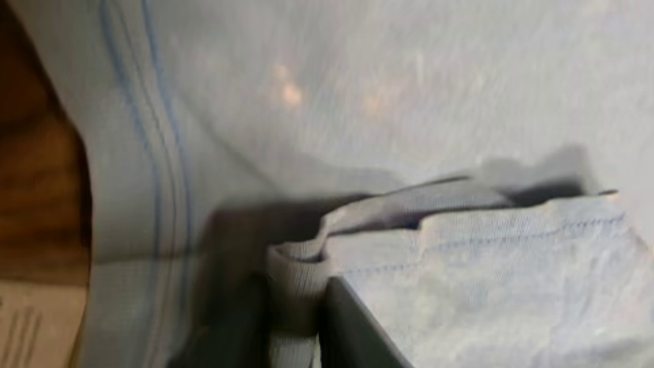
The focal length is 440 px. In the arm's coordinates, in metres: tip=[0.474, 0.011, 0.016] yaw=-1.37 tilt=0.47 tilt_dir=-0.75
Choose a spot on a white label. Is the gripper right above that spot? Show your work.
White label: at (11, 329)
Spot straight below the gripper: (282, 280)
Offset right in the image ≈ -0.057 m
Offset up in the image ≈ -0.010 m
Image right, in the arm's axes = (cos(yaw), sin(yaw)) = (cos(-1.37), sin(-1.37)) = (0.199, -0.980)
Image up, in the arm's axes = (-sin(yaw), cos(yaw)) = (0.980, 0.199)
Move = offset right * image right + offset up * image up = -0.057 * (0.199, -0.980) + (-0.010) * (0.980, 0.199) = (-0.021, 0.054) m
New position = tip + move = (0.474, 0.011) + (-0.021, 0.054) = (0.453, 0.065) m
Distance to move = sqrt((-0.021)^2 + 0.054^2) = 0.058 m
Lined up (within 0.02 m)? 0.058 >= 0.02, so no
